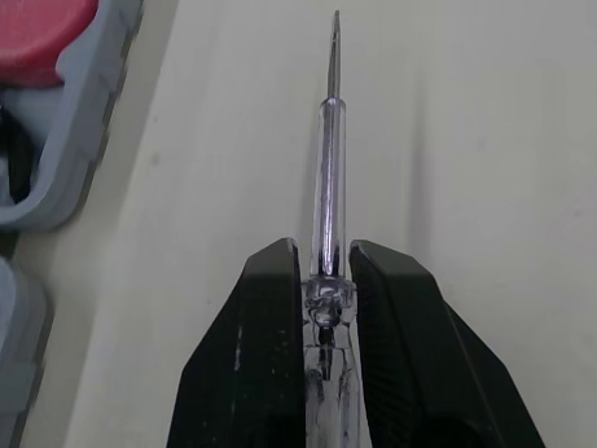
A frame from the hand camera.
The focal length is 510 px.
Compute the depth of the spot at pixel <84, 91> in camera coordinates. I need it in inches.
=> 5.9 inches
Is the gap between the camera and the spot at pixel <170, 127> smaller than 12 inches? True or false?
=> true
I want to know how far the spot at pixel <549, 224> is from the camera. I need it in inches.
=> 5.5 inches
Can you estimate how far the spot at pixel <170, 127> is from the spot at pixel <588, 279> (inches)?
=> 5.2 inches
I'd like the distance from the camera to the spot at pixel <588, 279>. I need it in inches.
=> 5.3 inches
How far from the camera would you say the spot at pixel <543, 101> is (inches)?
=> 6.0 inches
